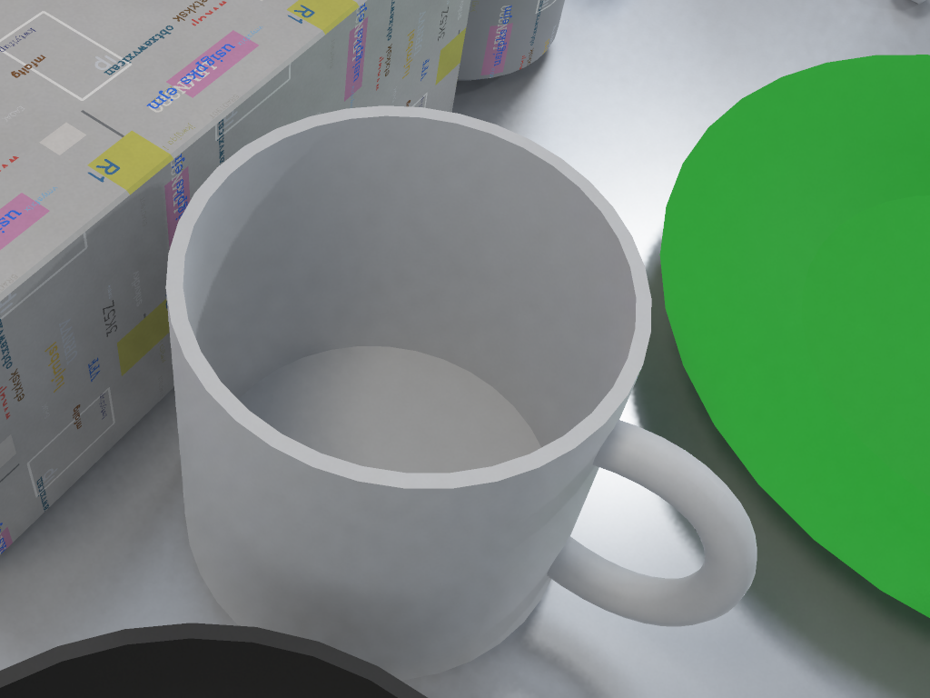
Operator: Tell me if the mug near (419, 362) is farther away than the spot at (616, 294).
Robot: yes
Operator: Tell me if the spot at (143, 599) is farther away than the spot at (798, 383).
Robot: no
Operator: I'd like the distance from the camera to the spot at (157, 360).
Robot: 30.3 cm
